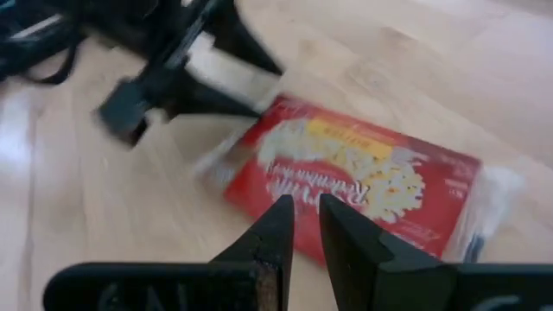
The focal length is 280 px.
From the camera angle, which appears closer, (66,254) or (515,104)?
(515,104)

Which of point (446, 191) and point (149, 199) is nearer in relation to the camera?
point (446, 191)

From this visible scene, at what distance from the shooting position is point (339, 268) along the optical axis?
0.081m

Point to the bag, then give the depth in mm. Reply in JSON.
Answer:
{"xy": [363, 185], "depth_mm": 169}

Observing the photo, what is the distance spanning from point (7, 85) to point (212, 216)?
452mm

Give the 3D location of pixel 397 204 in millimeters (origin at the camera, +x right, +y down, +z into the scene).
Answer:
(68, 27, 159)

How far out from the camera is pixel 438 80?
8.84 inches

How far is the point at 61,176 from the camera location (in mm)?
270

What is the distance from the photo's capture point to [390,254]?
2.39 inches

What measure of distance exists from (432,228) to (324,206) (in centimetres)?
9.0

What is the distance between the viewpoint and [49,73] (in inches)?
16.27

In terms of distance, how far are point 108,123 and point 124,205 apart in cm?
8.9

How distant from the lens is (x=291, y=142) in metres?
0.202

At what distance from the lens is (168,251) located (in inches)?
7.68

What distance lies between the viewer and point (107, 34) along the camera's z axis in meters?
0.196

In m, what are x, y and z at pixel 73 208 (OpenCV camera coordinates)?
(-0.177, 0.045, 0.241)

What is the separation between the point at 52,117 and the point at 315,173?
34.5 cm

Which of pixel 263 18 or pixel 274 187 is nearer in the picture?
pixel 274 187
